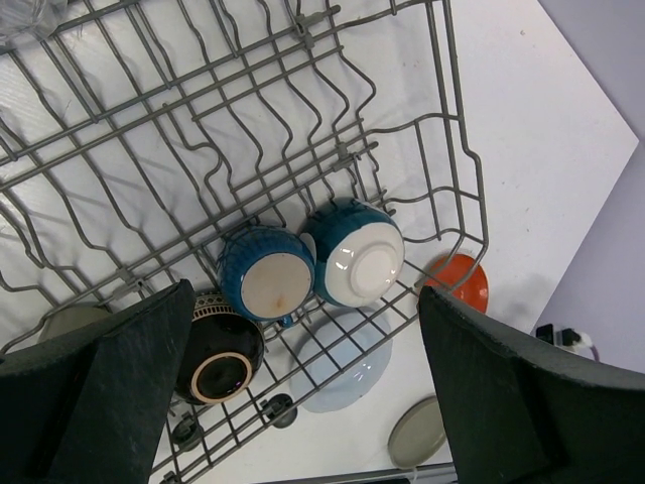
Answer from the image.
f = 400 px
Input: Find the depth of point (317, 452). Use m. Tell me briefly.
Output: Its depth is about 0.567 m.
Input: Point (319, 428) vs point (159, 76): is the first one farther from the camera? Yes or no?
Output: yes
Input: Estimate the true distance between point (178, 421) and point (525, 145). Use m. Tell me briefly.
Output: Approximately 0.555 m.
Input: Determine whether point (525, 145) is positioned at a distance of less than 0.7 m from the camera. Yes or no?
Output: yes
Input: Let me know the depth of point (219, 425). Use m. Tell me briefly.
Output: I'd estimate 0.443 m.
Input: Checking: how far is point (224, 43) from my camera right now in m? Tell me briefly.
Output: Looks like 0.312 m.
